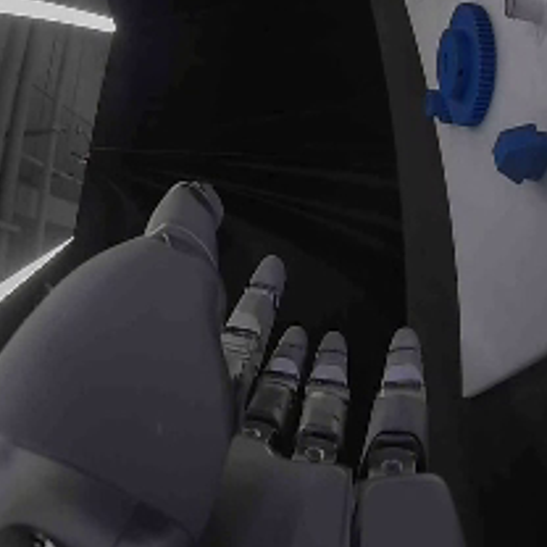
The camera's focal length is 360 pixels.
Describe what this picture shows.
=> A grey robotic hand with its fingers extended is held over a dark surface, with blue parts on a pale surface to the right.
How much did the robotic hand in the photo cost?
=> Can't tell from the photo.
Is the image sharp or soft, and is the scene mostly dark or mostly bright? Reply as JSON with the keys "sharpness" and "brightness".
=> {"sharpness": "soft", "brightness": "mostly dark"}
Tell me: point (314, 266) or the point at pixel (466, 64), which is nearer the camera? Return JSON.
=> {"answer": "point at pixel (466, 64)"}
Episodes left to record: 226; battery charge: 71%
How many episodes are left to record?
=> 226 episodes
